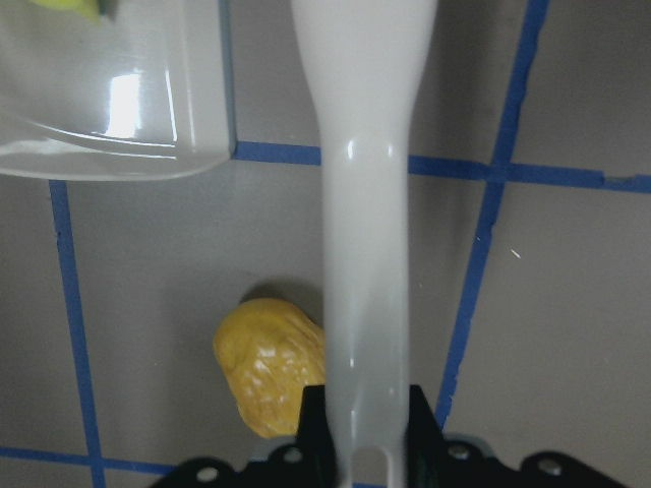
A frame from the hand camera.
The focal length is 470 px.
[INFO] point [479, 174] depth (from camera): 24.3 centimeters
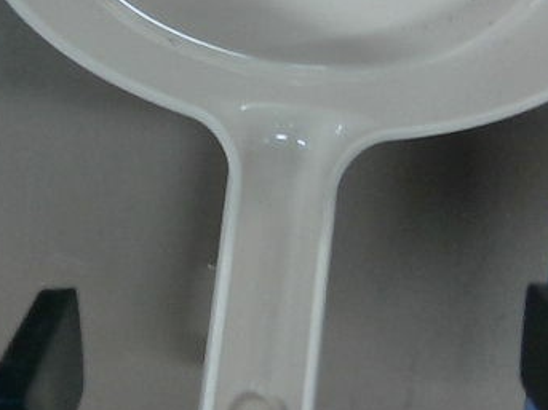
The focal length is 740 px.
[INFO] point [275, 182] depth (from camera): 22.4 centimeters
